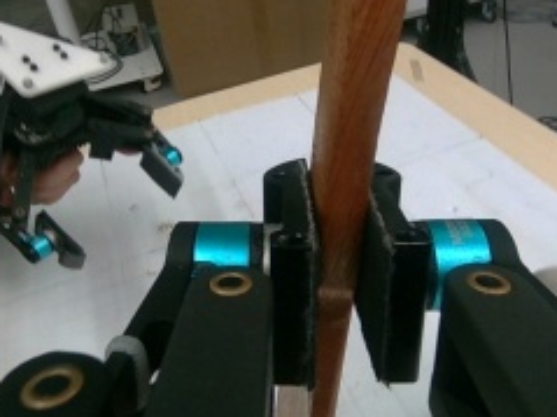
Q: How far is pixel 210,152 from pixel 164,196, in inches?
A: 3.3 inches
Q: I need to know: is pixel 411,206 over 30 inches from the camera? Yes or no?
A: no
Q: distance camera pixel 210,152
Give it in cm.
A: 56.9 centimetres
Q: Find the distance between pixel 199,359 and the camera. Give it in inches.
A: 2.2 inches
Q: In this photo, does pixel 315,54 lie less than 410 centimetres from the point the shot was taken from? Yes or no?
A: yes
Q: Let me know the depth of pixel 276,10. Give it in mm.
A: 1975 millimetres
